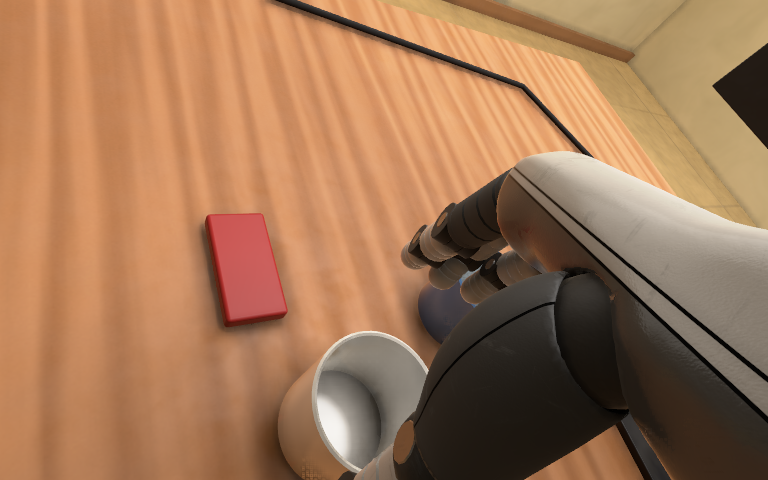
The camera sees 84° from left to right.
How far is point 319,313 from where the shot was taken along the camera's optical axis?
18.03 inches

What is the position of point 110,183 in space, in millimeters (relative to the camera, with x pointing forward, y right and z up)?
(425, -272, 56)

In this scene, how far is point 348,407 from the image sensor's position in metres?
0.413

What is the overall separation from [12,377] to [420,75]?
29.21 inches

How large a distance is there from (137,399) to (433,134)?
576 mm

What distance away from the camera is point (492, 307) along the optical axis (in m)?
0.109

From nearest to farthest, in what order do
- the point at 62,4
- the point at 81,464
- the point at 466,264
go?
the point at 466,264 → the point at 81,464 → the point at 62,4

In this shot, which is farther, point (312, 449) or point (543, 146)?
point (543, 146)

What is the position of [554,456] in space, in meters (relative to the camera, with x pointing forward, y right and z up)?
(0.104, 0.042, -0.053)

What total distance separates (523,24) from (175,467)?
3.870m

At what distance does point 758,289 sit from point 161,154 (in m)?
0.513

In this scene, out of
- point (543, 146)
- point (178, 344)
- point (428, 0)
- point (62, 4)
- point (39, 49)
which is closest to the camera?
point (178, 344)

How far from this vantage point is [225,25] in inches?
24.89

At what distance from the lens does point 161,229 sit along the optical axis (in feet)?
1.395

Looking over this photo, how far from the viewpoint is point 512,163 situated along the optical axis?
2.660 feet

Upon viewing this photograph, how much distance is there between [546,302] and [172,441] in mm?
348

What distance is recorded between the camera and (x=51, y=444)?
1.002 feet

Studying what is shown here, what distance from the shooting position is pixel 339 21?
768 mm

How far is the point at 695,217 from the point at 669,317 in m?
0.026

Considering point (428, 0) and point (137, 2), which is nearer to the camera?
point (137, 2)

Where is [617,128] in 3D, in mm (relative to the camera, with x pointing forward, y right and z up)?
(1171, 640, 306)

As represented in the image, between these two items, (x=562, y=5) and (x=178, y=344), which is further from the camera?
(x=562, y=5)

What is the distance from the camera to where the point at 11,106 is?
1.376ft
